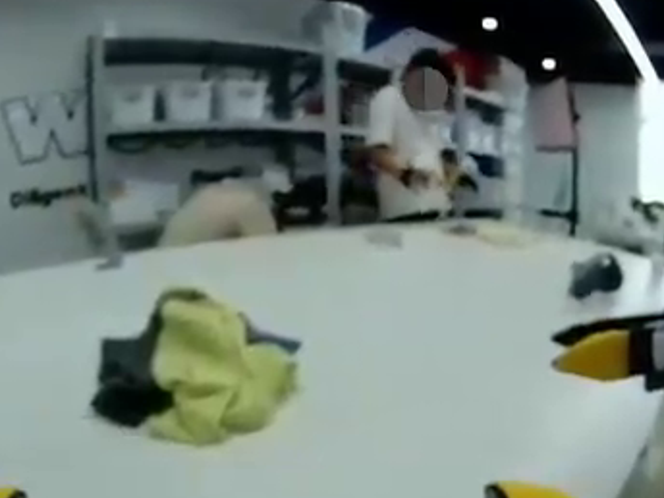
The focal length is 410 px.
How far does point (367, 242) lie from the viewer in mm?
1324

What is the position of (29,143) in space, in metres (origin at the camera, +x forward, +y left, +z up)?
(2.083, 1.893, 0.781)

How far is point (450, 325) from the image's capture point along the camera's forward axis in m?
0.63

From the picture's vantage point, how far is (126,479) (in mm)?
253

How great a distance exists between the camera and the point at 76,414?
0.33m

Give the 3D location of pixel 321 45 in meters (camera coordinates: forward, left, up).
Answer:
(2.837, 0.009, 1.541)

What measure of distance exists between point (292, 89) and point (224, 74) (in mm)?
615

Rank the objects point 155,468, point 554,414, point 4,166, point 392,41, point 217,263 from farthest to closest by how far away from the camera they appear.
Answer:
point 392,41 > point 4,166 > point 217,263 > point 554,414 > point 155,468

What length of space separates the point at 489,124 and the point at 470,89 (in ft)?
1.82

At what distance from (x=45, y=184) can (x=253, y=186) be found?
1398mm

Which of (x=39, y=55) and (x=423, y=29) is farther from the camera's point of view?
(x=423, y=29)

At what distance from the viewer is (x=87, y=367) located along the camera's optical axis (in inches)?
16.60

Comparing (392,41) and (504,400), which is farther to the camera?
(392,41)

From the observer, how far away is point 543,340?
0.58 metres

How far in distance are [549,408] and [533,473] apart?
0.407 ft

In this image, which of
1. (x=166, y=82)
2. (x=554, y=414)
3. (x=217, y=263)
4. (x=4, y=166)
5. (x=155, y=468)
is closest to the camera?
(x=155, y=468)

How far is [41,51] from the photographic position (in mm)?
2024

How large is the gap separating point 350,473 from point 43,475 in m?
0.26

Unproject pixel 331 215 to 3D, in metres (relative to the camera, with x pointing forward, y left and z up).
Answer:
(2.814, 0.003, 0.231)

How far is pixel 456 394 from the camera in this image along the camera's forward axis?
1.386 ft

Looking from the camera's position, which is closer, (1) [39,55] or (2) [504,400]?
(2) [504,400]

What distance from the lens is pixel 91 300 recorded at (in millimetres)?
672

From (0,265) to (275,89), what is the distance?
2467 mm
